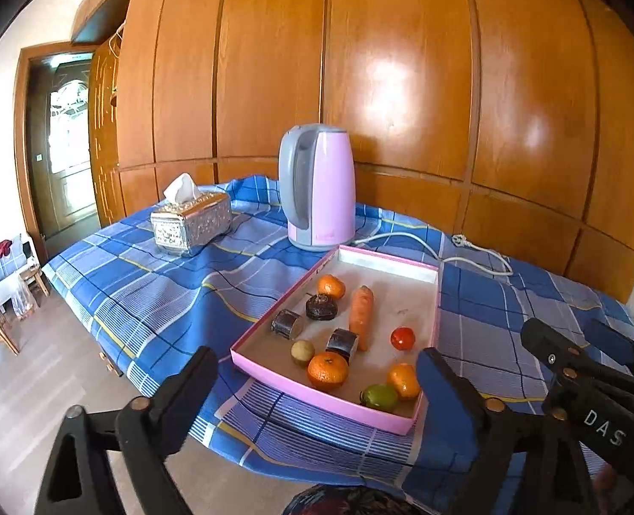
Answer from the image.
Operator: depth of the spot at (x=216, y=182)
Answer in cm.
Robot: I'd estimate 83.1 centimetres.
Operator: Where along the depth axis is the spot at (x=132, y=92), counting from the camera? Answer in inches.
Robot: Roughly 31.4 inches from the viewpoint.
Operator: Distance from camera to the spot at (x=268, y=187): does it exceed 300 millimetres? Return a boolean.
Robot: True
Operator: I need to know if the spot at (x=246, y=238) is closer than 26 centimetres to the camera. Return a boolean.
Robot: False
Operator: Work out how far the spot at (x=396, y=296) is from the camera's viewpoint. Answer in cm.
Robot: Its depth is about 38.0 centimetres.
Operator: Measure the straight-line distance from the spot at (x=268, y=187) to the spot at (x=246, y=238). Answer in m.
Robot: That's roughly 0.246 metres.
